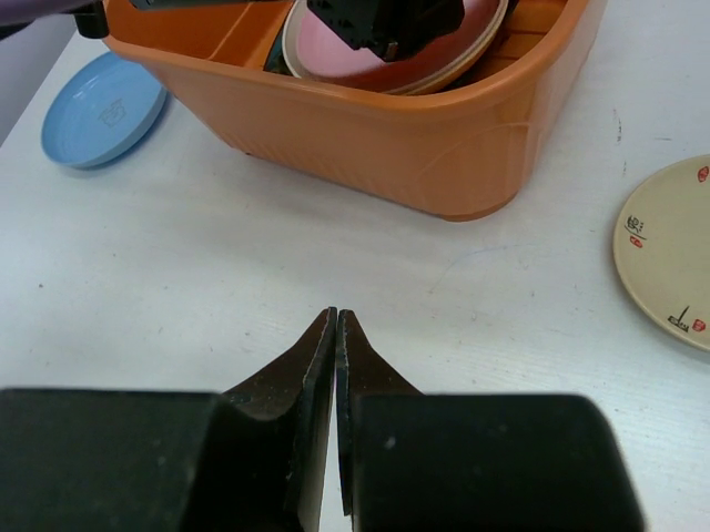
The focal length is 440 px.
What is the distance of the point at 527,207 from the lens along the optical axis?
0.356m

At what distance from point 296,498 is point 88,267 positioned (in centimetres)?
52.2

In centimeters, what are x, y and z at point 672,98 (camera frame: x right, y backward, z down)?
(26.1, -35.3, -14.4)

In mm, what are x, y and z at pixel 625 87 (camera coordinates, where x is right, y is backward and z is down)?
(233, -370, -160)

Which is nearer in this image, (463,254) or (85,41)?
(463,254)

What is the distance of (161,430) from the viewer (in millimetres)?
32

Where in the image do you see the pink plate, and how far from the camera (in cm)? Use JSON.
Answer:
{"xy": [333, 50], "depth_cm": 37.7}

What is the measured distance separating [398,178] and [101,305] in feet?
1.151

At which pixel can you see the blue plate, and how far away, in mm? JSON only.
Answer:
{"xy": [100, 105], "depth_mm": 601}

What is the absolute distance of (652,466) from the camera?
0.266 m

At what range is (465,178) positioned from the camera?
29.2 centimetres

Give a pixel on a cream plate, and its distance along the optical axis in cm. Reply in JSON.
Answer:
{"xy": [671, 249], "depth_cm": 30.6}

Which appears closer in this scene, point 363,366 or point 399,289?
point 363,366

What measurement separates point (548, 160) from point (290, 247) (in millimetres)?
242

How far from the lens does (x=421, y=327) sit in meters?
0.345

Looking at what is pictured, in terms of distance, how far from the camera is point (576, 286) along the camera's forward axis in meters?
0.320

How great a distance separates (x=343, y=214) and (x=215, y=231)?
14.0 cm

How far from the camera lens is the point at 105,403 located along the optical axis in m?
0.034

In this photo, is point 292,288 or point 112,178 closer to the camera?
point 292,288

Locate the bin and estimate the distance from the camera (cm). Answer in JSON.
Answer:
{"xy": [366, 133], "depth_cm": 27.6}

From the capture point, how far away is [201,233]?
456 mm
